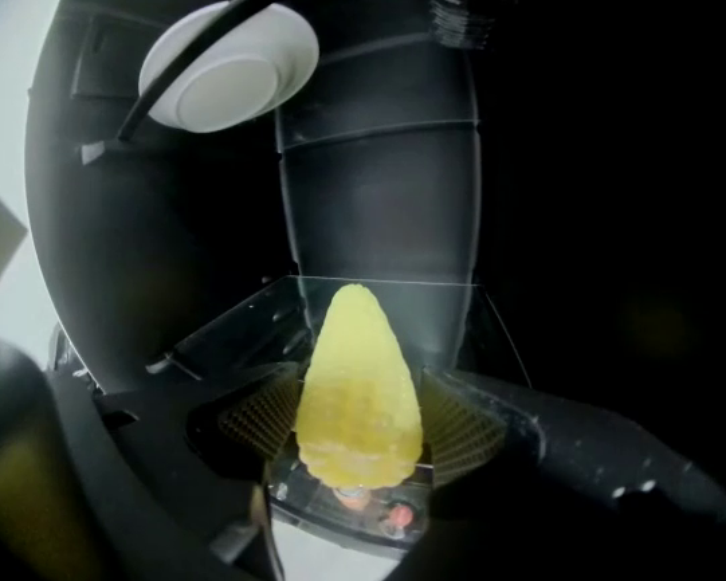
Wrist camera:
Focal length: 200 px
what is distance of the dark fridge @ (379, 196) to the camera
[mm]
253
Estimate the distance between the camera and point (372, 150). [mm]
228
In terms of distance from the camera, by what margin does point (316, 236) exceed point (471, 179) in mm?
99
Camera-to-point (473, 250) range in mm?
241
Estimate depth: point (330, 185). [mm]
265
What's the camera depth reading for point (397, 204) in mm?
250
At what distance from the camera does point (305, 177) appear in mm?
270
Determine the distance from the dark fridge @ (379, 196) to point (397, 204). [mm]
28
